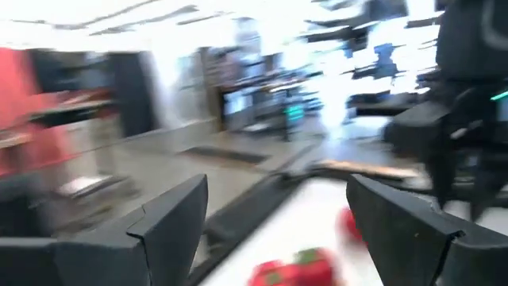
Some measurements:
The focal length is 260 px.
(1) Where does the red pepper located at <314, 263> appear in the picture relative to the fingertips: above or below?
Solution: below
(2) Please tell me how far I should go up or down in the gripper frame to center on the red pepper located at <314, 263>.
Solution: 238 millimeters down
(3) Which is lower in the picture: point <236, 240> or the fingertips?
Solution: point <236, 240>
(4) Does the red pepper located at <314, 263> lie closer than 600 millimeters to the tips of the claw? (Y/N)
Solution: Y
